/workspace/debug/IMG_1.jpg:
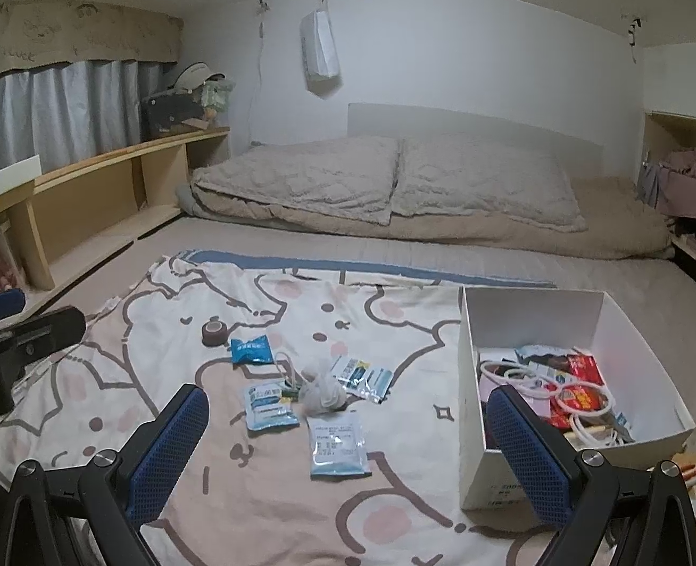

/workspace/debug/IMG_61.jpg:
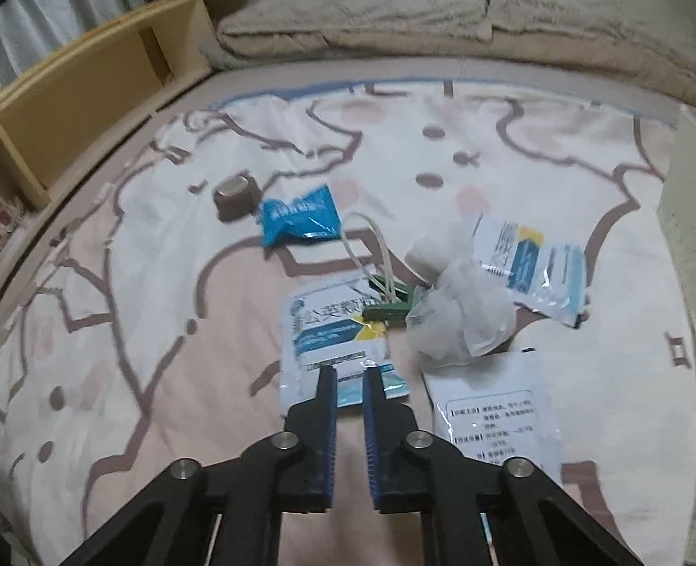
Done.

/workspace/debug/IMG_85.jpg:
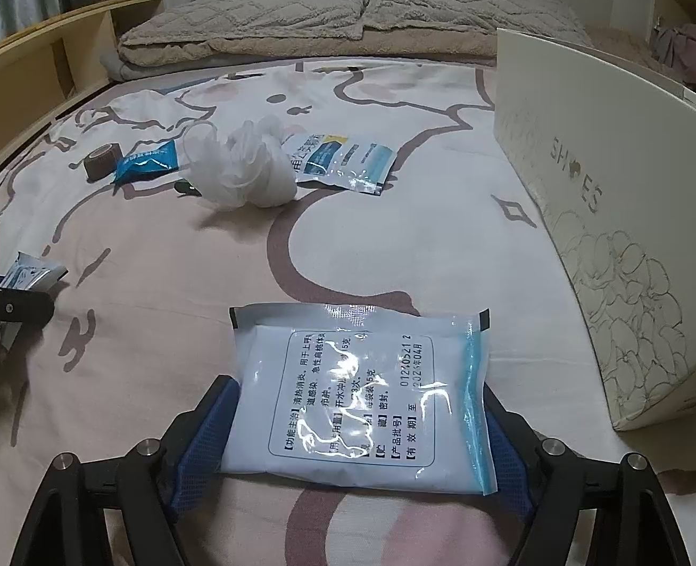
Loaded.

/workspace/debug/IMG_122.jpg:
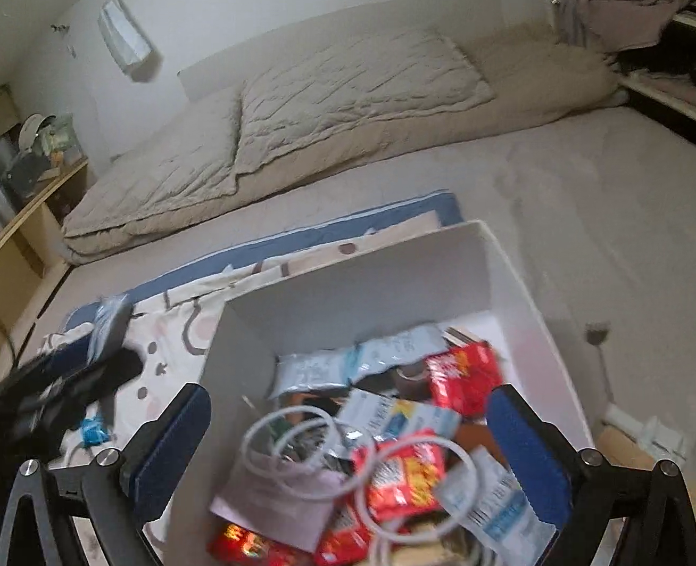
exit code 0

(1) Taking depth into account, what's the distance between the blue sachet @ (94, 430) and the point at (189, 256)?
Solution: About 43.9 centimeters
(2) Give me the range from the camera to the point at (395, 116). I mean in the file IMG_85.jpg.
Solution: About 29.1 centimeters
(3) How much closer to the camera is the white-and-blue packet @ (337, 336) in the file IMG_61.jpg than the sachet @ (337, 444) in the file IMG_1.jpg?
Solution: 17.3 centimeters
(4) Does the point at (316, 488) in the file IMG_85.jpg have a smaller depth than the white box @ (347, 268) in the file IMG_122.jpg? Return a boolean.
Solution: True
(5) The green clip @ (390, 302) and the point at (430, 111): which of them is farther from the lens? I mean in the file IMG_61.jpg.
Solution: The point at (430, 111)
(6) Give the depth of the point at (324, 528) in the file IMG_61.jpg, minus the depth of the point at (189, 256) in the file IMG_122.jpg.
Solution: -56.2 centimeters
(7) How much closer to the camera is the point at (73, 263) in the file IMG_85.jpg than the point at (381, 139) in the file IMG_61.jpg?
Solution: 16.4 centimeters
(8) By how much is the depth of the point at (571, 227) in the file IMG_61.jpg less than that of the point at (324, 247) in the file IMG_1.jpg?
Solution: 71.6 centimeters
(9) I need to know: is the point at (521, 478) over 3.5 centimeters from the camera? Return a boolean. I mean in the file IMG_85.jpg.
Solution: True
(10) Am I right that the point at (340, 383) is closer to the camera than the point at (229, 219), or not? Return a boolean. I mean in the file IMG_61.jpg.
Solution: True
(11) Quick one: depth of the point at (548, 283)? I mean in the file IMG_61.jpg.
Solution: About 17.6 centimeters
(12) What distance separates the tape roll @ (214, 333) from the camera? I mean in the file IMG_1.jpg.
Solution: About 51.5 centimeters
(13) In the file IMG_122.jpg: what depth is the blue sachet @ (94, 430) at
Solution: About 35.2 centimeters
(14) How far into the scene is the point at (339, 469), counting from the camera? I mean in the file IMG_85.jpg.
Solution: About 8.3 centimeters
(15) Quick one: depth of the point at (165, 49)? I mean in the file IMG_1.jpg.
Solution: About 105.9 centimeters
